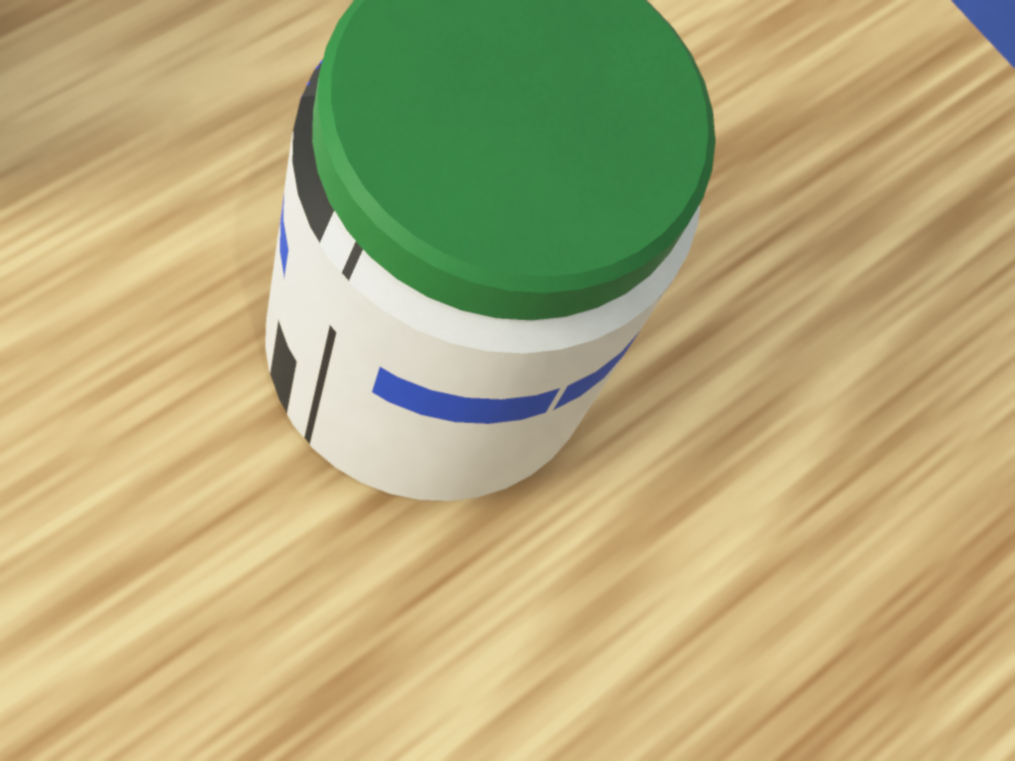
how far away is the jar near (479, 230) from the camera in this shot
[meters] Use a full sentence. The estimated depth of the jar near (479, 230) from the camera is 0.265 meters.
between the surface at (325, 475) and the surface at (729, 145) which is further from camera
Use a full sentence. Of the surface at (325, 475) and the surface at (729, 145), the one farther from the camera is the surface at (729, 145).
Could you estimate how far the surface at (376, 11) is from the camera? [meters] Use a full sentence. The depth of the surface at (376, 11) is 0.277 meters.
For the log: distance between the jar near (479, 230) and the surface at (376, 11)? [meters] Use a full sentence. Going straight from the jar near (479, 230) to the surface at (376, 11) covers 0.045 meters.
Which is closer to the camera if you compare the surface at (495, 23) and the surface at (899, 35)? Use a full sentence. The surface at (495, 23) and the surface at (899, 35) differ in depth, and the closer of them is the surface at (495, 23).
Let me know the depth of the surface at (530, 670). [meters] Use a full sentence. The camera's distance to the surface at (530, 670) comes out to 0.349 meters.
